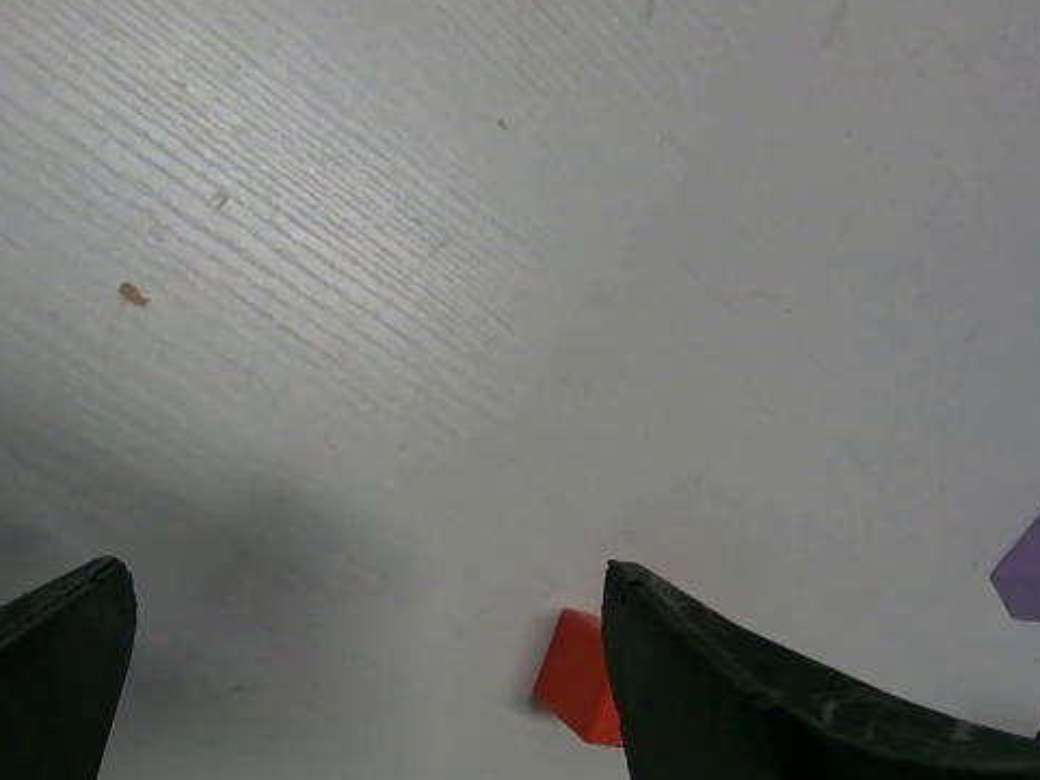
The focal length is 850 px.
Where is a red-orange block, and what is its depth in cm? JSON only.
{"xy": [571, 690], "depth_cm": 24.2}
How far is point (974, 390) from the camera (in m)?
0.297
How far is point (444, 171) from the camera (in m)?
0.211
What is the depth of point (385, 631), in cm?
23.5
